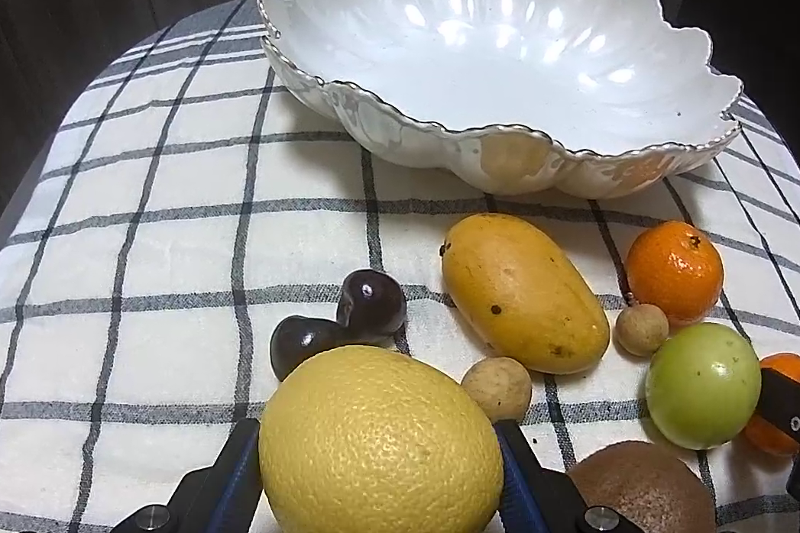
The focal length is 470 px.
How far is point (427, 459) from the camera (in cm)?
8.7
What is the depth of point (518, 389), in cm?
15.0
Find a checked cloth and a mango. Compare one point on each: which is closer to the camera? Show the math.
Checked cloth: pixel (192, 211), depth ≈ 22.2 cm
Mango: pixel (510, 280), depth ≈ 16.1 cm
Comparison: 16.1 < 22.2
Closer: mango
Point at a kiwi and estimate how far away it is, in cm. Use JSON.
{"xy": [642, 480], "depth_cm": 10.9}
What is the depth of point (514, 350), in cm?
16.3
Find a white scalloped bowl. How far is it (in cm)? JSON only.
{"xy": [515, 73], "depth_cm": 28.0}
